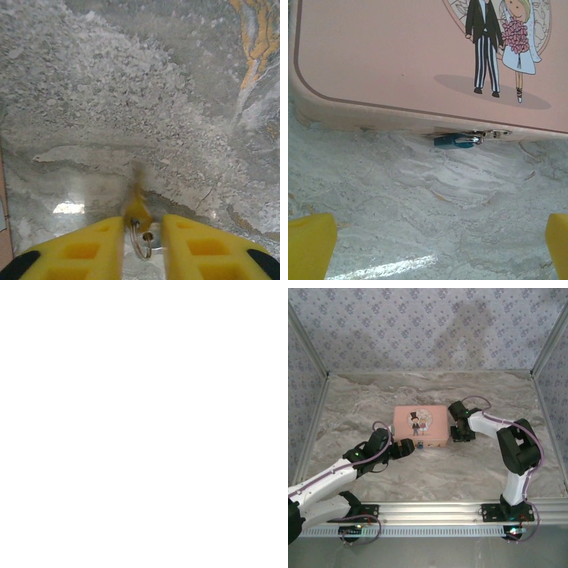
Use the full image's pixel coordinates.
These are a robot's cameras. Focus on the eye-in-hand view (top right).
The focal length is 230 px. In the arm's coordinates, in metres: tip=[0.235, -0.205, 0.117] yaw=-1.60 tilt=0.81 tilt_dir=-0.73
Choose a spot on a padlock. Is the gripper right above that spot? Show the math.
Padlock: pixel (457, 140)
Where the gripper would land: (366, 200)
Offset right in the picture ≈ 0.057 m
Offset up in the picture ≈ 0.046 m
Picture right, in the arm's axes = (cos(yaw), sin(yaw)) = (cos(-1.60), sin(-1.60)) = (-0.029, -1.000)
Picture up, in the arm's axes = (-sin(yaw), cos(yaw)) = (1.000, -0.029)
Move = offset right × picture right + offset up × picture up = 0.057 × (-0.029, -1.000) + 0.046 × (1.000, -0.029) = (0.044, -0.058) m
Goal = tip + move = (0.235, -0.205) + (0.044, -0.058) = (0.279, -0.263) m
Length of the move = √(0.044² + (-0.058)²) = 0.073 m
Lined up (within 0.02 m)? 0.073 ≥ 0.02, so no
